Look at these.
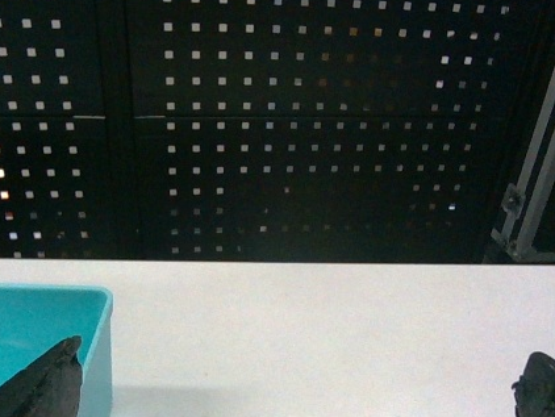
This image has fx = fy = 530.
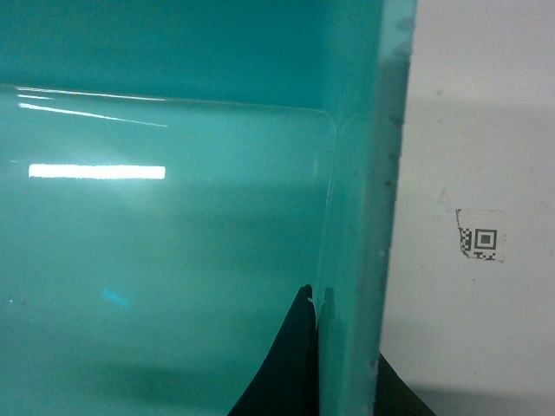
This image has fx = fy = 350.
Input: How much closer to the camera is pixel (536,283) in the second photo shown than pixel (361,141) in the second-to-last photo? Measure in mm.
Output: 728 mm.
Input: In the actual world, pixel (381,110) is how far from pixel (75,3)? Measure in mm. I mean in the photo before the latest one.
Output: Approximately 467 mm.
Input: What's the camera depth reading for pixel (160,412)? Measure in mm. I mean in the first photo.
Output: Approximately 394 mm.
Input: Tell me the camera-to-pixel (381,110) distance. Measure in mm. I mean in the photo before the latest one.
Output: Approximately 847 mm.
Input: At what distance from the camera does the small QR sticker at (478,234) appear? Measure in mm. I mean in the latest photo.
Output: Approximately 137 mm.
